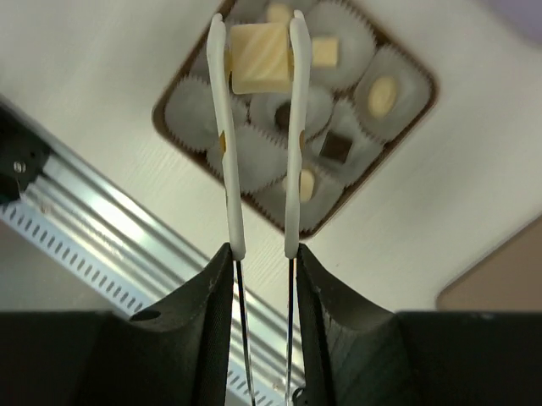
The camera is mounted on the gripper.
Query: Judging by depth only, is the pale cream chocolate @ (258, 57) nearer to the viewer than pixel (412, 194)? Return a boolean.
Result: true
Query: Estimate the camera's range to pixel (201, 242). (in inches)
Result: That's 14.8 inches.
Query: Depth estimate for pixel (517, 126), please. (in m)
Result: Approximately 0.308 meters.
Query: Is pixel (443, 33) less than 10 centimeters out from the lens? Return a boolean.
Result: false
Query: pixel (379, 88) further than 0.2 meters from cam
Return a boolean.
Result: true
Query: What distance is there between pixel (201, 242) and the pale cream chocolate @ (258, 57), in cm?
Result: roughly 27.6 centimeters
